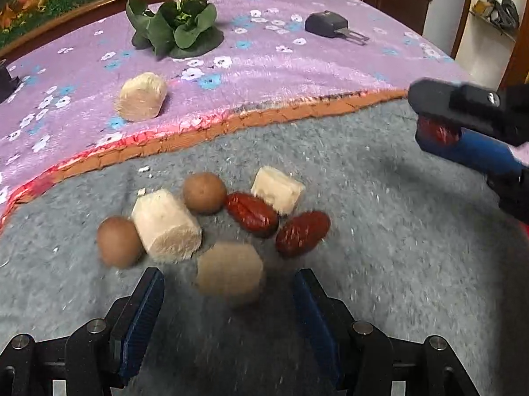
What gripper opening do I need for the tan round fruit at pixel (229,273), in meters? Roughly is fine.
0.03 meters, roughly.

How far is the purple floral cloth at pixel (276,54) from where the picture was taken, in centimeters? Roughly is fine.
Depth: 26 centimeters.

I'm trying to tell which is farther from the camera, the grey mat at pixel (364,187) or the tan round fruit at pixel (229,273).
Probably the grey mat.

